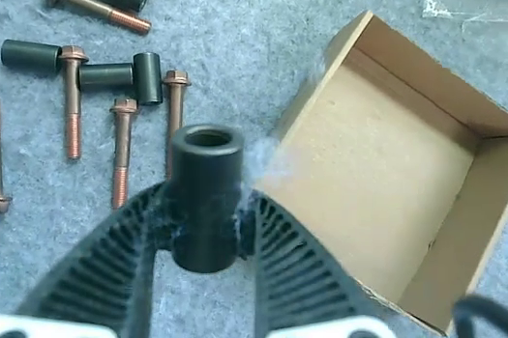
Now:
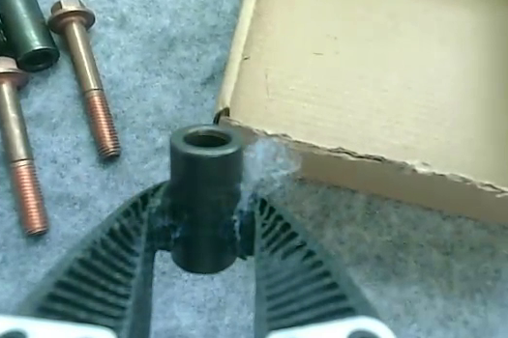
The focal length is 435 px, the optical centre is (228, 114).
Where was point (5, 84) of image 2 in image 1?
[126, 116]
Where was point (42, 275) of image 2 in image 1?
hidden
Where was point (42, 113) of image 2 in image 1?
[141, 136]
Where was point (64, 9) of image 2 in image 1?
[176, 79]
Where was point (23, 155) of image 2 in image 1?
[125, 164]
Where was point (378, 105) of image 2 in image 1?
[342, 203]
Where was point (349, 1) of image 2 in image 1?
[357, 124]
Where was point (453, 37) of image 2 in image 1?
[412, 174]
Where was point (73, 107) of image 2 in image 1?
[159, 138]
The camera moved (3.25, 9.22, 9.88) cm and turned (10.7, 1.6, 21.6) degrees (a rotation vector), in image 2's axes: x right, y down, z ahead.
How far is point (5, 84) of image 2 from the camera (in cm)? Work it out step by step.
In image 1: (126, 116)
Lens distortion: small
Corrected for the turn = (126, 116) rotated by (-10.7, -1.6, -21.6) degrees = (134, 238)
Disparity in y = 238 − 84 = 154 px
Pixels from centre = 238 − 114 = 124 px
Depth = (focal length × move down − pixels from centre × move ahead) / disparity = (435 × 9.22 − 124 × 9.88) / 154 = (4010.7 − 1225.12) / 154 = 2785.58 / 154 = 18.1 cm
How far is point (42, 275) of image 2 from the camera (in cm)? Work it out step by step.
In image 1: hidden, so can't triangulate
Estimated depth ≈ 16.6 cm
